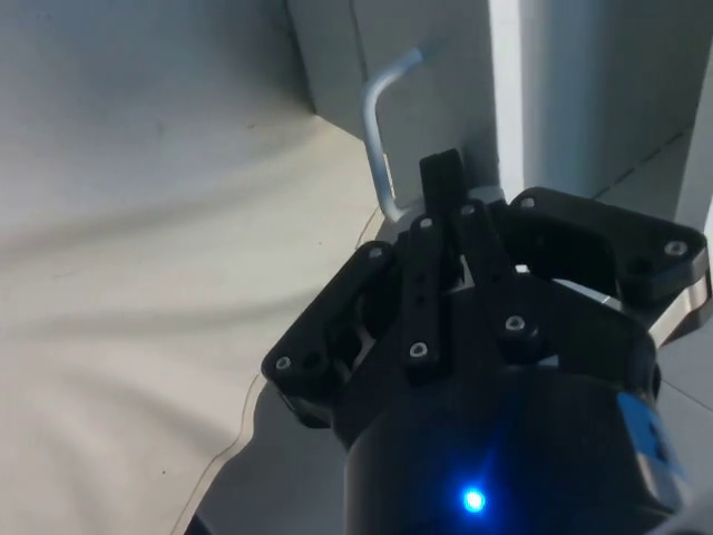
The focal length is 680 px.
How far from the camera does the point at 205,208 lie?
1.837ft

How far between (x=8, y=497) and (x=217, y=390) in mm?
198

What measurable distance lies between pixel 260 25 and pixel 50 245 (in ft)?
0.73

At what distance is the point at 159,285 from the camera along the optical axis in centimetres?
56.7

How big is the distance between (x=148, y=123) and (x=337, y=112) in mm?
146

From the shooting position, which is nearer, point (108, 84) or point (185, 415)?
point (108, 84)

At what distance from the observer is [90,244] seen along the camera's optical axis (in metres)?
0.51

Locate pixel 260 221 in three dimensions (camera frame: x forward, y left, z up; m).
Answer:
(0.605, 0.089, 0.052)

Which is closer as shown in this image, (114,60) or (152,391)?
(114,60)

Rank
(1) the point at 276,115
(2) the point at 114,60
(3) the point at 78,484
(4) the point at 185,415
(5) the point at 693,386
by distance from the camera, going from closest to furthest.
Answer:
(2) the point at 114,60
(1) the point at 276,115
(3) the point at 78,484
(4) the point at 185,415
(5) the point at 693,386

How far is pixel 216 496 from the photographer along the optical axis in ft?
5.08

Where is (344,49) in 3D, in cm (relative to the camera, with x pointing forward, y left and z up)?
(47.3, 1.0, 16.0)

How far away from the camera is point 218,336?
64.1cm

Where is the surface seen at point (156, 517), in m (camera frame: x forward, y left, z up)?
(0.712, 0.211, -0.248)

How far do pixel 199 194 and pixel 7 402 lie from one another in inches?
8.58

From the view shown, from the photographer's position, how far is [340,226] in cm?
67.9

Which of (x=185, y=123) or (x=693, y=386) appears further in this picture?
(x=693, y=386)

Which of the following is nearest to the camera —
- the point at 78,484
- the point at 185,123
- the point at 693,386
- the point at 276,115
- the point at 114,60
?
the point at 114,60

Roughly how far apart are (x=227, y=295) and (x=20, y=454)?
212 millimetres

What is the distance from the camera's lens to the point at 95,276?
0.52m

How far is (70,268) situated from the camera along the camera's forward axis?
50.6cm

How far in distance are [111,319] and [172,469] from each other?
0.695 feet

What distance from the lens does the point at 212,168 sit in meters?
0.55
